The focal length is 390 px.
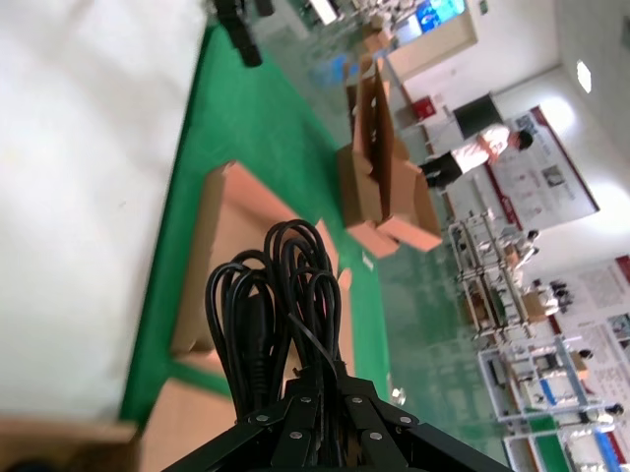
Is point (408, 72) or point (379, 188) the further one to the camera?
point (408, 72)

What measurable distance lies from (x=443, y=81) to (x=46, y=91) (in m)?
6.038

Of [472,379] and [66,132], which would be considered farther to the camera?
[472,379]

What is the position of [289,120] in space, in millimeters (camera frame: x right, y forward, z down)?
(-60, 868, -263)

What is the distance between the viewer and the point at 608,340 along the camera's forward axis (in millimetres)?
4278

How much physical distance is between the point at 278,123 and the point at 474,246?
4.618m

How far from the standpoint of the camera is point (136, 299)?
0.380 m

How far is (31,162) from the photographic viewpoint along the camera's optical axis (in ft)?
1.115

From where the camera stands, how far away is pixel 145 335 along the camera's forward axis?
36.5 centimetres

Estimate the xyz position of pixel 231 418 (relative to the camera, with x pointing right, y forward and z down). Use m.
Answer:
(-0.092, 0.416, 0.197)

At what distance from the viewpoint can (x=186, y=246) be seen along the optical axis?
44.9 cm

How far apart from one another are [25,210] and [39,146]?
7.1 centimetres

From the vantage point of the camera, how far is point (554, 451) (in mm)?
3785

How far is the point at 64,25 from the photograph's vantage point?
1.374 ft

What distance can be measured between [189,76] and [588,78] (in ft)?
19.387

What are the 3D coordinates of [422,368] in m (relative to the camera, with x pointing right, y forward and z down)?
(0.832, 3.013, 1.028)

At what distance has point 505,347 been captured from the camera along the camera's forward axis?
4.390m

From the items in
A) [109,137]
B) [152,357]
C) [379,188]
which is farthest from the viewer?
[379,188]

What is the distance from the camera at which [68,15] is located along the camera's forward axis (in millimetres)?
428

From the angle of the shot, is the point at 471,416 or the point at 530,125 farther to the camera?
the point at 530,125

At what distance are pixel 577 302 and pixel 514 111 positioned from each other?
9.454 feet

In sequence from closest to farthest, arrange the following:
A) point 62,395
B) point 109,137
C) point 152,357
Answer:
point 62,395 → point 152,357 → point 109,137

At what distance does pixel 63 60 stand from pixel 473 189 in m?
5.643
